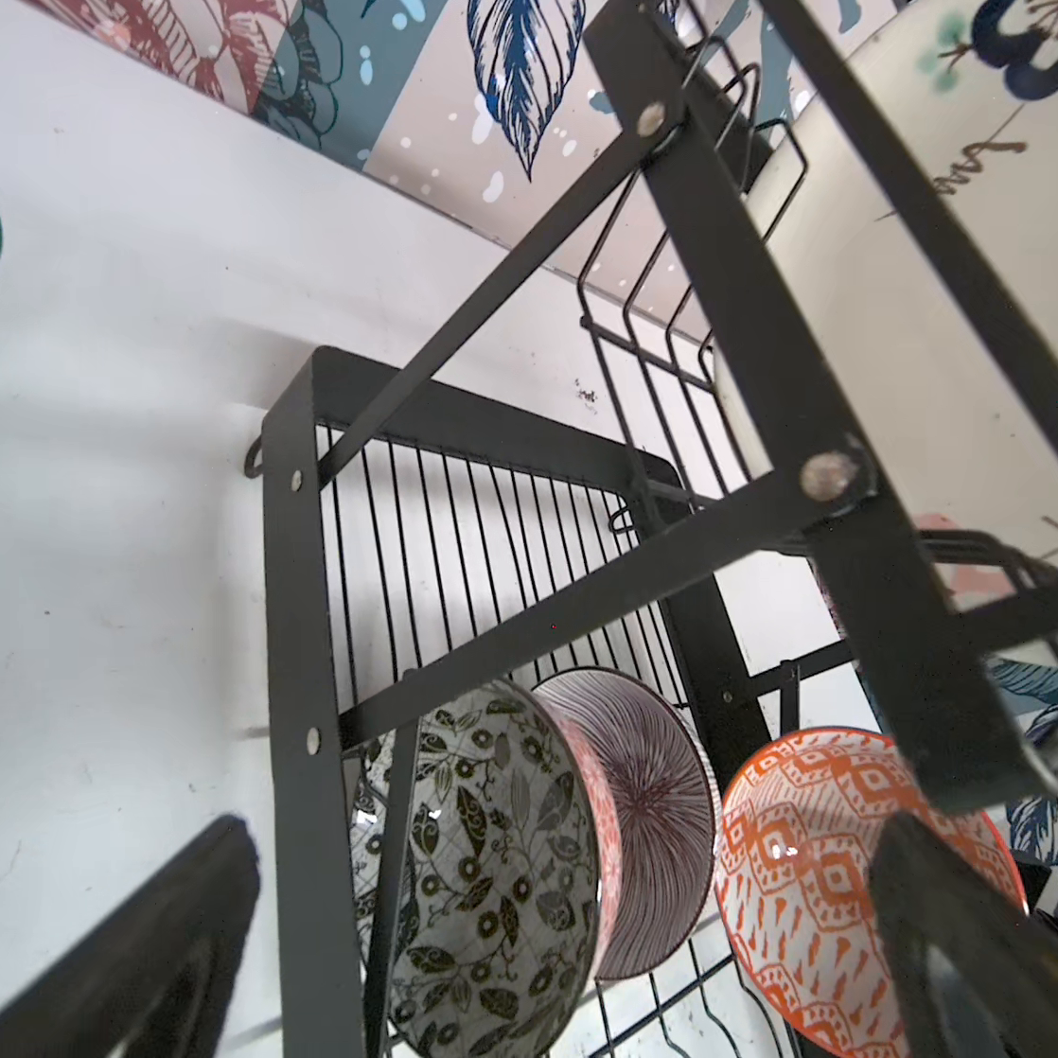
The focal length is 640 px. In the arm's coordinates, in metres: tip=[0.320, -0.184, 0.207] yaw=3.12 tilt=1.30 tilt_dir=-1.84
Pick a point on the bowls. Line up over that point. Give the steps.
Bowls: pixel (490, 866)
Where the gripper would land: (137, 984)
Gap right in the image ~ 0.107 m
Gap up in the image ~ 0.040 m
Image right, in the arm's axes = (cos(yaw), sin(yaw)) = (cos(3.12), sin(3.12)) = (-1.000, 0.022)
Image up, in the arm's axes = (-sin(yaw), cos(yaw)) = (-0.022, -1.000)
Move = gap right * image right + gap up * image up = 0.107 * (-1.000, 0.022) + 0.040 * (-0.022, -1.000) = (-0.108, -0.038) m
Target = tip + move = (0.320, -0.184) + (-0.108, -0.038) = (0.212, -0.222) m
Length of the move = sqrt((-0.108)**2 + (-0.038)**2) = 0.114 m
Lined up already (within 0.02 m)? 0.114 >= 0.02, so no
